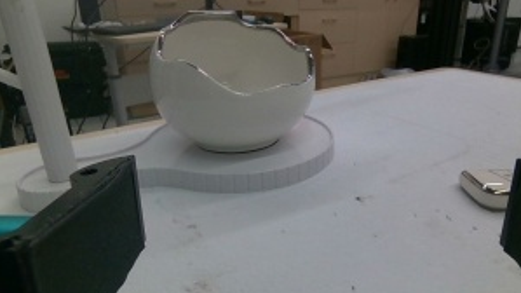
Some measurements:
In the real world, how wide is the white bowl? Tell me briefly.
Width-wise, the white bowl comes in at 125 mm.
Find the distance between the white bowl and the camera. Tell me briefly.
The distance between the lens and the white bowl is 356 mm.
